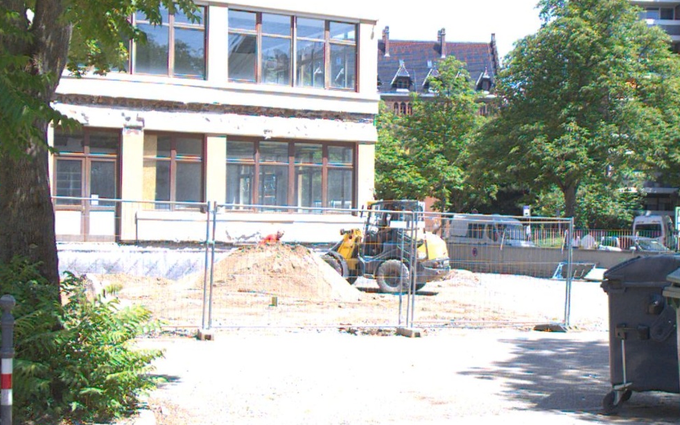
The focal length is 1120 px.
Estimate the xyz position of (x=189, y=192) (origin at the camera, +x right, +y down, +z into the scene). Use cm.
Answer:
(-537, -67, 3994)

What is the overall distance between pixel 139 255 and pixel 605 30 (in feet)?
81.3

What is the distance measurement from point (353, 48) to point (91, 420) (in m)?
32.9

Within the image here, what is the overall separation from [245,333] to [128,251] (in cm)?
1905

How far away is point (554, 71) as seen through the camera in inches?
1965

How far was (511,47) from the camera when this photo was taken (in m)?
52.9

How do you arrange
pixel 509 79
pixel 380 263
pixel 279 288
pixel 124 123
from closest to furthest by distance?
pixel 279 288 → pixel 380 263 → pixel 124 123 → pixel 509 79

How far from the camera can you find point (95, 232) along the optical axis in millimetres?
36080

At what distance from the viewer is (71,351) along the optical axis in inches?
357

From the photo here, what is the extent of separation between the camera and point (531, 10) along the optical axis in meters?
50.5

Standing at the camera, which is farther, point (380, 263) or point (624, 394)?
point (380, 263)

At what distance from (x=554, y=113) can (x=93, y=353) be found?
4647 centimetres

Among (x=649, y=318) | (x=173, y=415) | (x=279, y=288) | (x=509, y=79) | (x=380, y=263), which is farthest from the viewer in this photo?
(x=509, y=79)

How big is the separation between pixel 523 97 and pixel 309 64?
10326 mm

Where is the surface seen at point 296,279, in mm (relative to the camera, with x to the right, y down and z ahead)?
(-1090, 1592, 28027)

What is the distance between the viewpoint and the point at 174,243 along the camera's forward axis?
3706 centimetres

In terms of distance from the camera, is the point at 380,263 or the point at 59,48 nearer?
the point at 59,48

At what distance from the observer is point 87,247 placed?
35.7m

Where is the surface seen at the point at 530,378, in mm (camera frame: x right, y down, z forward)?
(2242, 1855, 13137)

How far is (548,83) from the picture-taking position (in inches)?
2000

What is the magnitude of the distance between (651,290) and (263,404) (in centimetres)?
376

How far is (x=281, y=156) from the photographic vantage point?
44.4 metres
